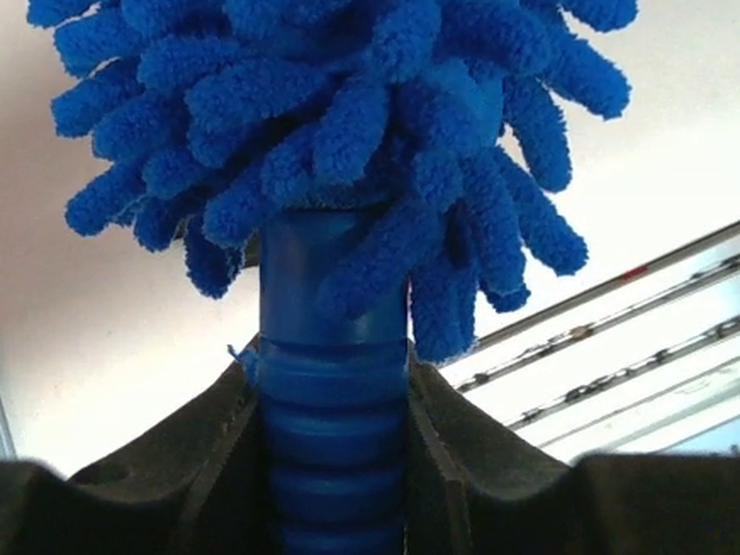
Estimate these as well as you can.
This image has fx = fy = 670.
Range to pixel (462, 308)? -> 4.2 inches
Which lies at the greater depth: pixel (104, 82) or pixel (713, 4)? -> pixel (713, 4)
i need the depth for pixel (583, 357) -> 14.3 inches
